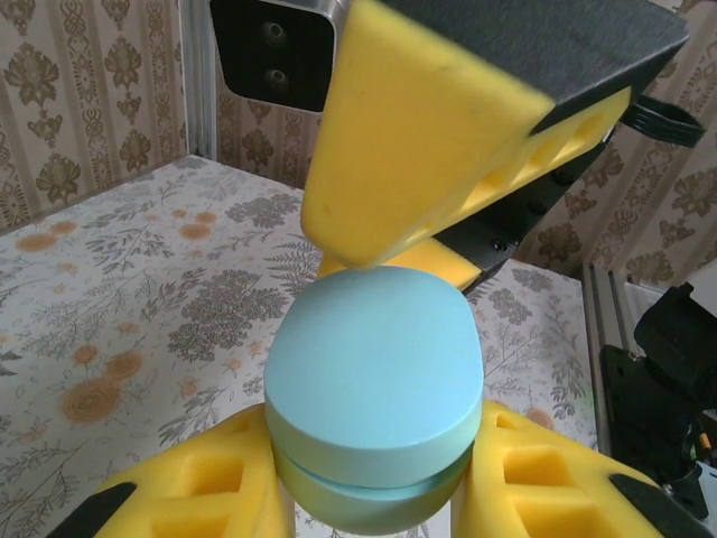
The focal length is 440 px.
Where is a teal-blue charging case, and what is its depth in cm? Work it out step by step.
Pixel: (375, 381)
Edges: (266, 400), (481, 400)
Size in pixels = 481 − 266 = 215 px
Actual size ≈ 3.4 cm
Depth = focal length × actual size / size in pixels = 440 × 3.4 / 215 = 7.0 cm
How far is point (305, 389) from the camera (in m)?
0.069
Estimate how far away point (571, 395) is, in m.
0.465
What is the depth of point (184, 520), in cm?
5.5
